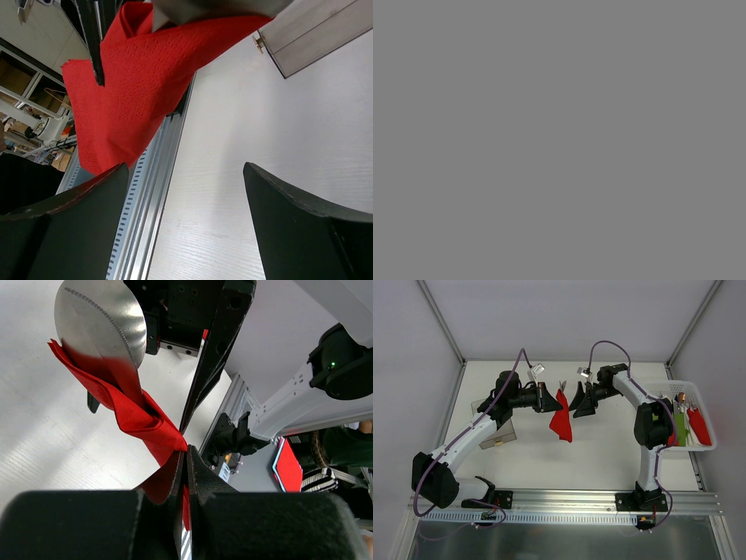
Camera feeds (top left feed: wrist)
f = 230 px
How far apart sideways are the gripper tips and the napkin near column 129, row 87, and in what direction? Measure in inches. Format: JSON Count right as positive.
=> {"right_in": -1.1}
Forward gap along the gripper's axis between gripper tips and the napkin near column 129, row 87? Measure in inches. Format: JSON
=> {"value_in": 0.6}
